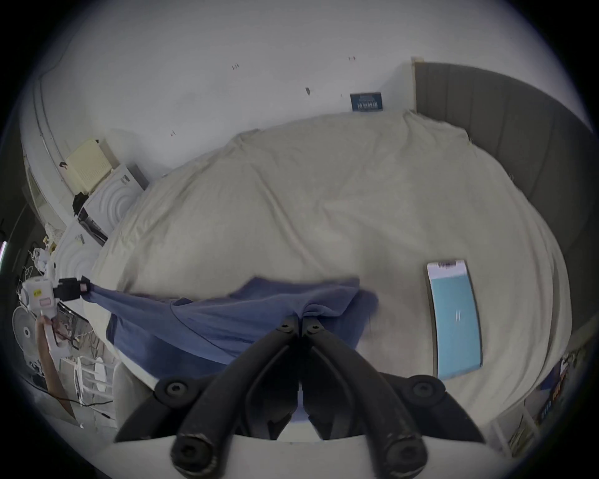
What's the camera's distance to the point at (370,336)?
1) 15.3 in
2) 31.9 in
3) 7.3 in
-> 3) 7.3 in
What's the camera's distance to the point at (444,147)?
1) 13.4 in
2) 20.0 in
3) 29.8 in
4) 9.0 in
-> 1) 13.4 in
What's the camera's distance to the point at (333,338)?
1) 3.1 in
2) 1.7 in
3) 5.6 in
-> 1) 3.1 in
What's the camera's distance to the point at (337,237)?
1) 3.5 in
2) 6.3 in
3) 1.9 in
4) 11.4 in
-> 4) 11.4 in
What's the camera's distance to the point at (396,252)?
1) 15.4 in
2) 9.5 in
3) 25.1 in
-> 2) 9.5 in
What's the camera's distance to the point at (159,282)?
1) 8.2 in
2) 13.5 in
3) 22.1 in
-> 2) 13.5 in
